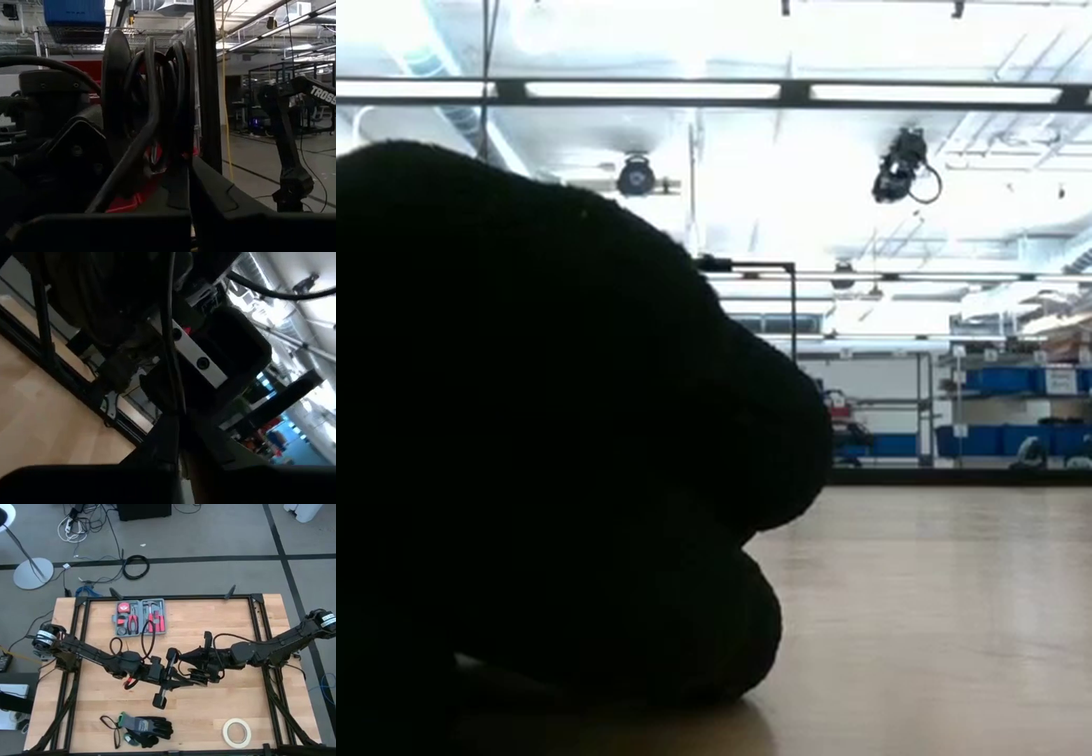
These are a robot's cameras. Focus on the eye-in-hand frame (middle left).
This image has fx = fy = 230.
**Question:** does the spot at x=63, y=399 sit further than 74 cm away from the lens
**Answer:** no

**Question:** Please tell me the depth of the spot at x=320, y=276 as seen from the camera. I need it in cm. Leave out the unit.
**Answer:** 340.7

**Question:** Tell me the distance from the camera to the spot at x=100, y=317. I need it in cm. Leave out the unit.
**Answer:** 10.2

